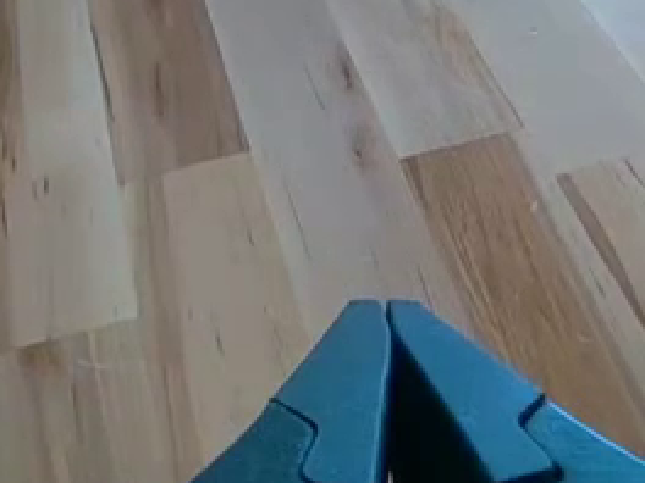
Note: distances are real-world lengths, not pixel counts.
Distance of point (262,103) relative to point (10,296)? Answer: Looks like 102 mm.
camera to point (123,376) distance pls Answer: Point (123,376) sits about 214 mm away.
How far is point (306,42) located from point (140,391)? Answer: Approximately 140 mm.
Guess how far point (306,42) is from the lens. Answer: Estimated at 285 mm.
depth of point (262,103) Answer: 268 mm from the camera.
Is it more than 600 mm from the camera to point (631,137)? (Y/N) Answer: N
